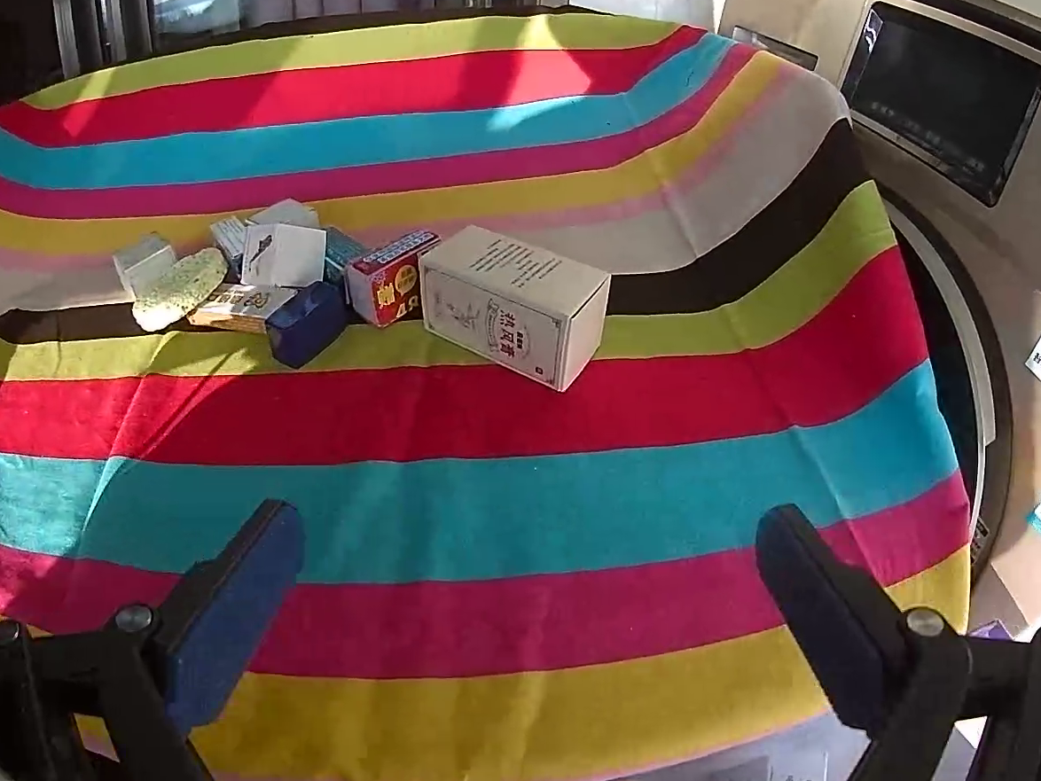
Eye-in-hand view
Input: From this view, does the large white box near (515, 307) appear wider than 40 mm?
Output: yes
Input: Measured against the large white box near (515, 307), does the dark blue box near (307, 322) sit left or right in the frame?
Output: left
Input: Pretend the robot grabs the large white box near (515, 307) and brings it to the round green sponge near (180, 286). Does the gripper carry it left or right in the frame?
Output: left
